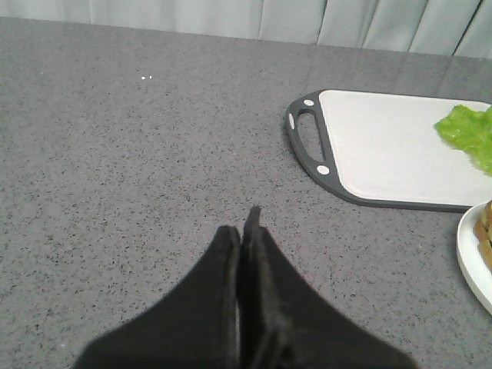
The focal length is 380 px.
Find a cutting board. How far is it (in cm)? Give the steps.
Pixel: (387, 159)
Endpoints: (291, 143), (468, 156)
Span in the image = sqrt((468 - 291)**2 + (156 - 143)**2) = 177 px
Physical span ~ 24.1 cm
Distance = focal length * physical span / span in the image = 380 * 24.1 / 177 = 51.7 cm
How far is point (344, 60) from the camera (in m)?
0.699
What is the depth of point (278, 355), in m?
0.064
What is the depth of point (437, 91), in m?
0.642
